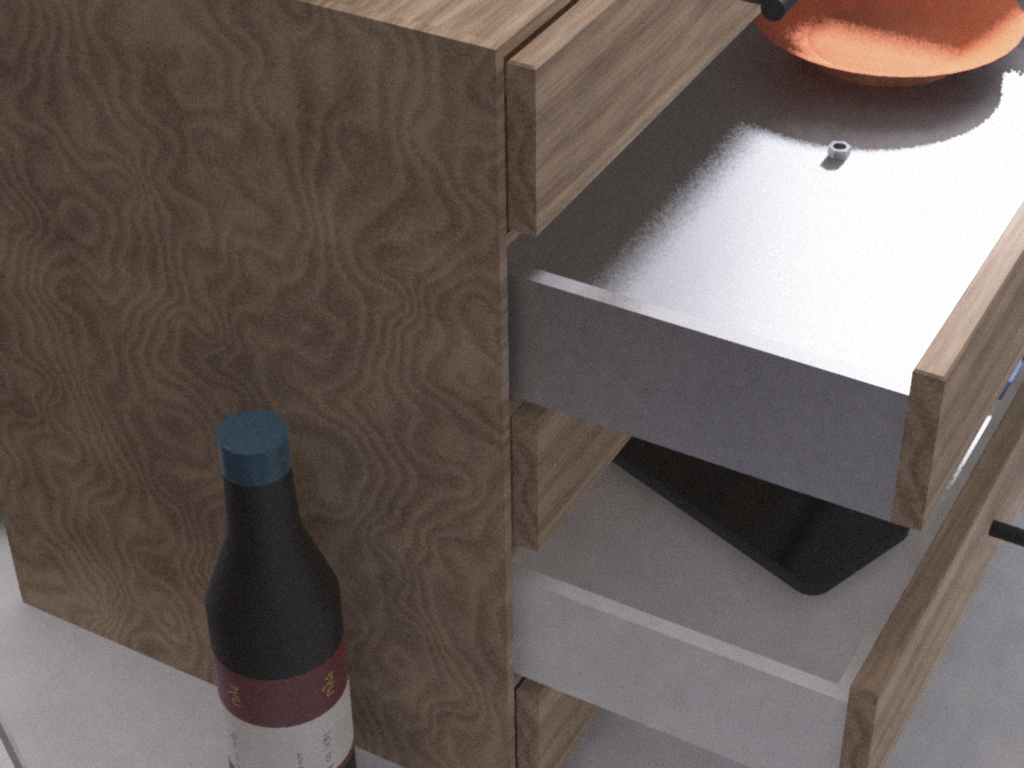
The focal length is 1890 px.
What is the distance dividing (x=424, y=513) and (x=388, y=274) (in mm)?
123

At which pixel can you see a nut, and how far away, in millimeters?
[839, 150], 910 millimeters

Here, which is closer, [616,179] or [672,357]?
[672,357]

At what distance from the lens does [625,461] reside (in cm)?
97.6

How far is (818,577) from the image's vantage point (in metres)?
0.903

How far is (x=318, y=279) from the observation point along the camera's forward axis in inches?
30.59

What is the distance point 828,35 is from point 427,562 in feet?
1.232

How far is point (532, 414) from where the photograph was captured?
77.5cm

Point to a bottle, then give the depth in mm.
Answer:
(275, 613), 812 mm

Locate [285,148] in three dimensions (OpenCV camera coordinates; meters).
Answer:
(-0.089, -0.093, 0.745)

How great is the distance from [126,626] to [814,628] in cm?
36.3

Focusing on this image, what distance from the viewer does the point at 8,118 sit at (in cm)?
82.0

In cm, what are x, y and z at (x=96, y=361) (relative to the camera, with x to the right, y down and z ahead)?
(-19.4, -1.1, 88.3)

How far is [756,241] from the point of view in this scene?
33.74 inches

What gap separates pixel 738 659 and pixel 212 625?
22.9 cm

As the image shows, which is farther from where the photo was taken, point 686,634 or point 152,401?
point 152,401

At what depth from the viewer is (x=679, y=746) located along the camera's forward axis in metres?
0.948

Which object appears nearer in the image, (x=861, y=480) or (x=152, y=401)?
(x=861, y=480)

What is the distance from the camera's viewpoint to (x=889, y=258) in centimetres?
84.5
